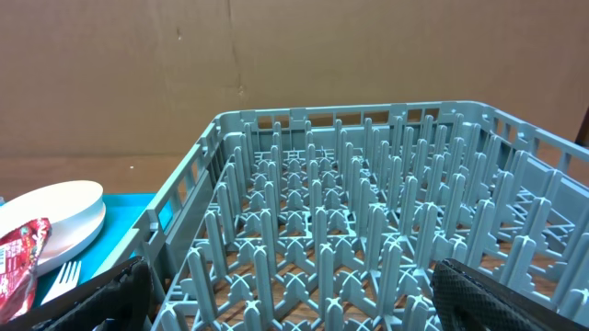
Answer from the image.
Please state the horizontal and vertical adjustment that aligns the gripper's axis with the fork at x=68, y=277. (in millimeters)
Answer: Move 249 millimeters to the left and 179 millimeters down.
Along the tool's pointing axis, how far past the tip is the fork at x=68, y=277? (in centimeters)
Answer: Still 17.2 centimeters.
